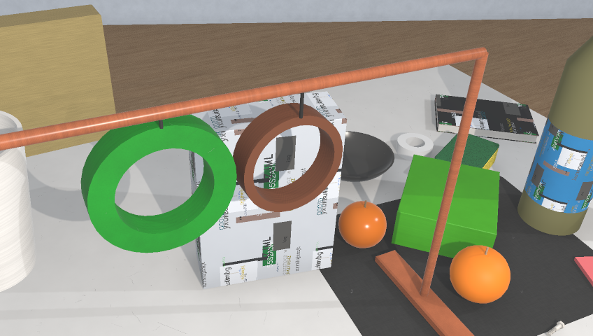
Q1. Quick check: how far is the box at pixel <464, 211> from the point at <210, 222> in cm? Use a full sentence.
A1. The actual distance between the box at pixel <464, 211> and the point at <210, 222> is close to 40.2 centimeters.

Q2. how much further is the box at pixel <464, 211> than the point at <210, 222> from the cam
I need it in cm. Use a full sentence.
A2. The depth of the box at pixel <464, 211> exceeds that of the point at <210, 222> by 27.9 centimeters.

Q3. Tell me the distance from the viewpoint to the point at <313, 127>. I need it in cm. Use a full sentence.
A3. The camera's distance to the point at <313, 127> comes out to 59.5 centimeters.

